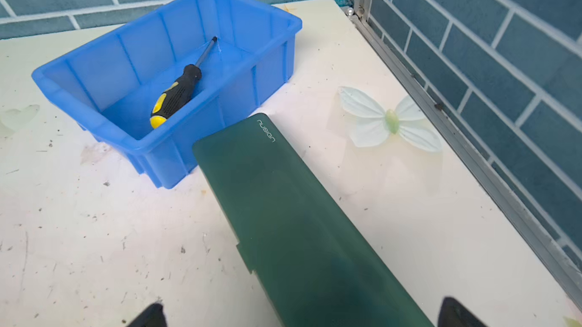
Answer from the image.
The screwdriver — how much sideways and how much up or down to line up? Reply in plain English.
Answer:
To aim the arm at the screwdriver, jog it 0.111m left and 0.005m up.
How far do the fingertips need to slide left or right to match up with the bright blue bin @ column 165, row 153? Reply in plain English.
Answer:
Measured left/right from the fingertips, the bright blue bin sits 0.097m left.
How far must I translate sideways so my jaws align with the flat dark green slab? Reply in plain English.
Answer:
The lateral shift required before the jaws line up with the flat dark green slab is 0.006m right.
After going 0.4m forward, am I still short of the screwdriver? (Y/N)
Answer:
N
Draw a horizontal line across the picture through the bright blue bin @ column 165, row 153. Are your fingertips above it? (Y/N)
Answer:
N.
